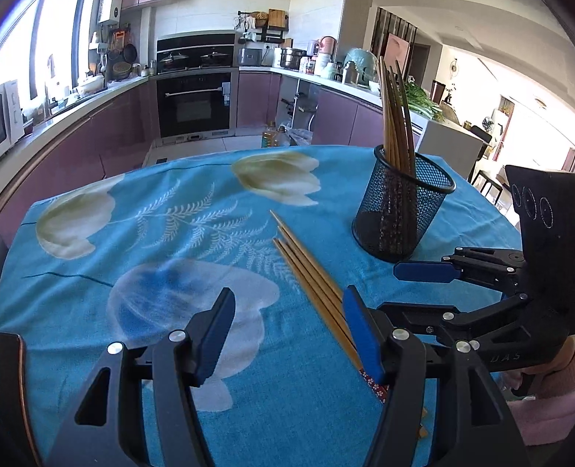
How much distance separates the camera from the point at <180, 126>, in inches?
78.4 in
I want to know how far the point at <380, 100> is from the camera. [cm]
79.3 cm
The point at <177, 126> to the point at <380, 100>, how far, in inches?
79.2 in
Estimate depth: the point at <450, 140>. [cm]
71.0 cm
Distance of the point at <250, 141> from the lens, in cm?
222.2 cm
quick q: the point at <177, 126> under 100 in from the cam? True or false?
true
